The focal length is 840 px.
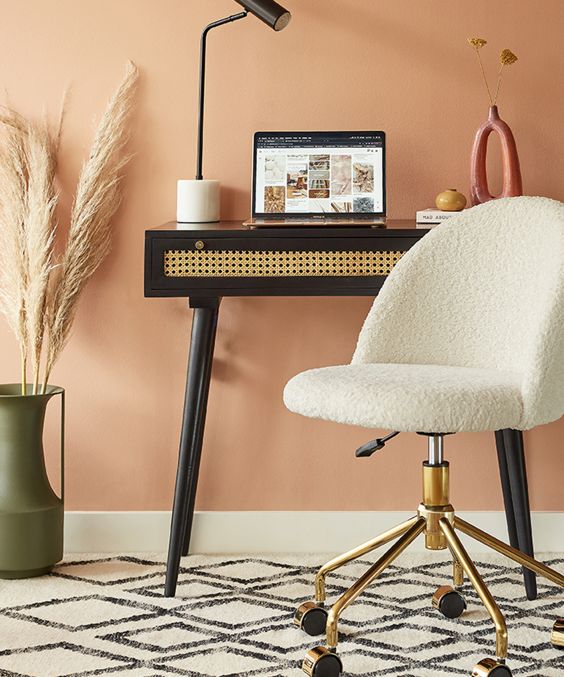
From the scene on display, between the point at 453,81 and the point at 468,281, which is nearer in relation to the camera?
the point at 468,281

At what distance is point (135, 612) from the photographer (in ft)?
6.20

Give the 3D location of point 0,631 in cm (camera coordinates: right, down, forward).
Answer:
(-60, 62, 179)

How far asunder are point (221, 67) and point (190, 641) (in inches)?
56.5

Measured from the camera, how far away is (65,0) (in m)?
2.21

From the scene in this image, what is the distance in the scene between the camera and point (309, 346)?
2.31 m

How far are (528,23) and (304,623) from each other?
5.30 ft

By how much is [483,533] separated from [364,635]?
1.11ft

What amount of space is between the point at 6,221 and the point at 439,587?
140 cm

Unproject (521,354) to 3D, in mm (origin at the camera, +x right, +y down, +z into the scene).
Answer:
(506, 34, 1775)

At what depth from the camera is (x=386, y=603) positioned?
1.94m

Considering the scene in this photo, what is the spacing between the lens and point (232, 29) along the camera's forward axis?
2.22 m

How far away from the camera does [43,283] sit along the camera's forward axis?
2.12 m

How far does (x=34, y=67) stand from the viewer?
2.22 metres

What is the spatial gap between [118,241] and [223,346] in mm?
403

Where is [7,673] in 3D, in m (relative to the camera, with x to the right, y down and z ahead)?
(-0.52, 0.64, 1.61)

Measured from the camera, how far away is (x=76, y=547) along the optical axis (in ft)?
7.55

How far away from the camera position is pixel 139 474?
7.64 feet

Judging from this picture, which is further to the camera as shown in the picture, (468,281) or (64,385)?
(64,385)

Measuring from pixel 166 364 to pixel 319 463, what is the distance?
0.50 metres

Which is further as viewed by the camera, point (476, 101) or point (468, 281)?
point (476, 101)
